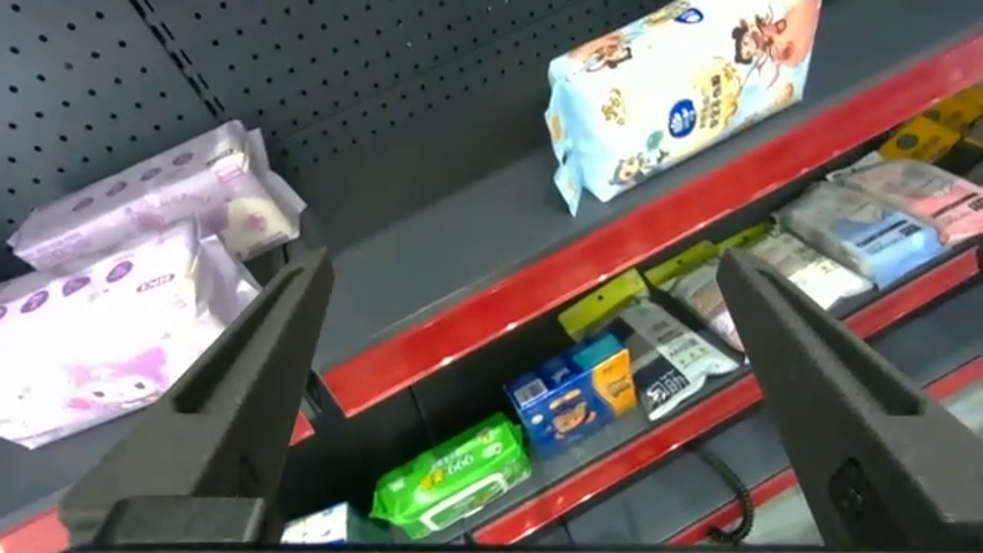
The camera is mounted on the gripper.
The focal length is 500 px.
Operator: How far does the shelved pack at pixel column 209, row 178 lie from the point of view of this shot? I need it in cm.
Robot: 42.8 cm.
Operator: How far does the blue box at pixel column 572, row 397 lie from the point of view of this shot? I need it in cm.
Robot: 62.8 cm.
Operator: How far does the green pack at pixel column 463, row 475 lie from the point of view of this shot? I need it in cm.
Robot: 60.7 cm.
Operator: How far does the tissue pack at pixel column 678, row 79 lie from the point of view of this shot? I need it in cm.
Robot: 36.5 cm.
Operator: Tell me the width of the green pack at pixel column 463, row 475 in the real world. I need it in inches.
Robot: 3.8 in.
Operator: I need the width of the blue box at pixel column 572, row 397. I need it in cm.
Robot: 15.7 cm.
